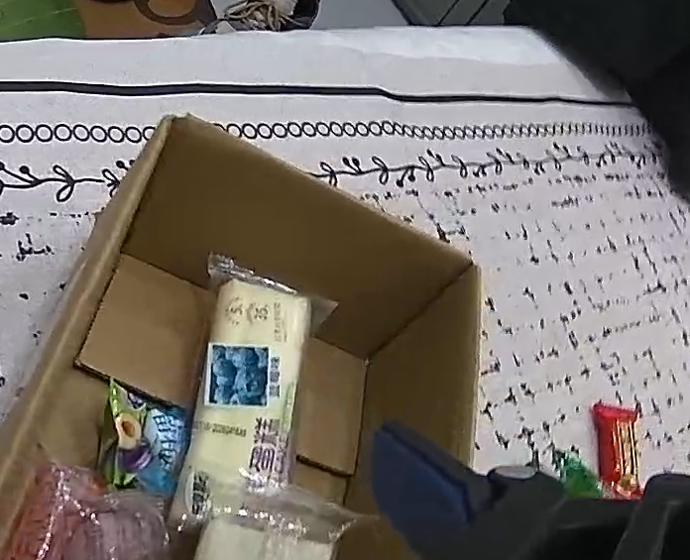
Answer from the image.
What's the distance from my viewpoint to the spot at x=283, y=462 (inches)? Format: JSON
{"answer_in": 11}
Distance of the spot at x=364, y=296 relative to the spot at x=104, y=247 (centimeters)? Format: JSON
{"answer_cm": 14}
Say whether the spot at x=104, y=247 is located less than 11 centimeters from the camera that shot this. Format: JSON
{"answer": false}
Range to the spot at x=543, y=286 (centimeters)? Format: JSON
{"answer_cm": 48}
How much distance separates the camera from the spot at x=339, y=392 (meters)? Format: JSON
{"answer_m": 0.35}
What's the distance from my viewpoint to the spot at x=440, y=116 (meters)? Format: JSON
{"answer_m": 0.52}
